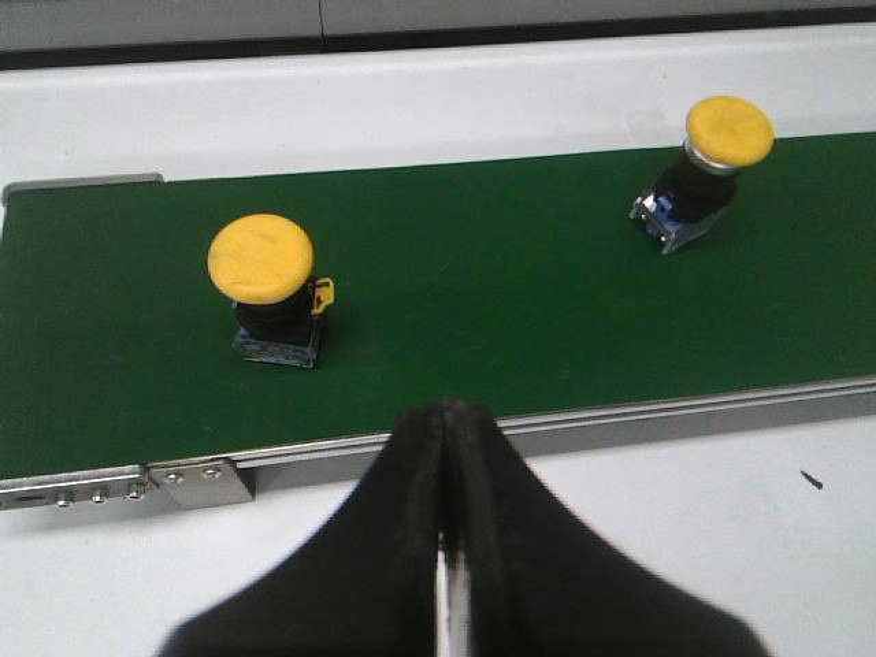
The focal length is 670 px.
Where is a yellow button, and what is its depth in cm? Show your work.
Pixel: (260, 259)
Edge pixels: (208, 259), (314, 259)
Size in pixels = 314 - 208 = 106 px
True size ~ 3.7 cm
Distance = focal length * true size / size in pixels = 670 * 3.7 / 106 = 23.4 cm
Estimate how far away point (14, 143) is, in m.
0.44
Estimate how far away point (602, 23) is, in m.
0.52
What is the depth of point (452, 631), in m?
0.10
